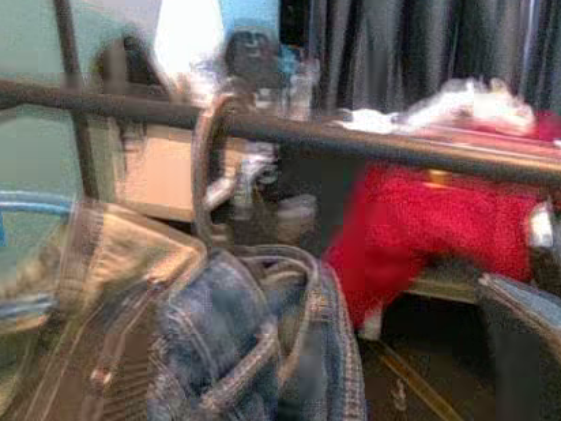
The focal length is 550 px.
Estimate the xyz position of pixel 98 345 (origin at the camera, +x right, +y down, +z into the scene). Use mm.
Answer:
(-28, 20, 84)

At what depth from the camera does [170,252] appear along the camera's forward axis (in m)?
0.33

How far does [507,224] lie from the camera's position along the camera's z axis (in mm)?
1155

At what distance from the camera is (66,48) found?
59.3 centimetres

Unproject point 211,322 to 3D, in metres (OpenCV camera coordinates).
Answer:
(-0.025, 0.041, 0.203)

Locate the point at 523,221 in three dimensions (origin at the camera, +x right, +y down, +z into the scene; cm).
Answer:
(49.8, 2.3, 114.2)

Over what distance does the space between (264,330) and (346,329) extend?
0.155ft

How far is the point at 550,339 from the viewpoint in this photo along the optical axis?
8.3 cm

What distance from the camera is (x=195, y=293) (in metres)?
0.20

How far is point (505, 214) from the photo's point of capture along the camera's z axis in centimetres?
117.0

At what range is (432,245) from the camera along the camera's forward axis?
1176 millimetres

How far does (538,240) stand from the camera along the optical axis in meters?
1.08

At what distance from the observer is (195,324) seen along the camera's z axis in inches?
7.83
